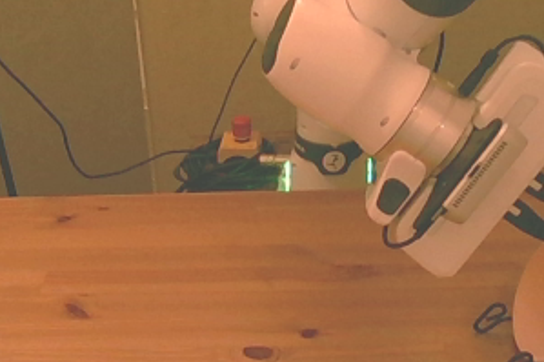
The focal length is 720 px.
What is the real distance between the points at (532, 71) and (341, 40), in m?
0.16
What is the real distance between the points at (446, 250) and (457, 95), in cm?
13.5
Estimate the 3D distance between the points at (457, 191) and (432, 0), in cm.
16.2
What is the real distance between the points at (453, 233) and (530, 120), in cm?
11.2
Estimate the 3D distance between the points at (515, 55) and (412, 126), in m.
0.11
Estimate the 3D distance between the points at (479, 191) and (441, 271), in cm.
7.8
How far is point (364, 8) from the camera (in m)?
0.61
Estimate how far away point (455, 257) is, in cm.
63.9
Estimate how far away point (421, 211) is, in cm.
62.7
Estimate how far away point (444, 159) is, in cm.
58.9
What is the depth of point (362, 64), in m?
0.58
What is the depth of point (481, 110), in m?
0.60
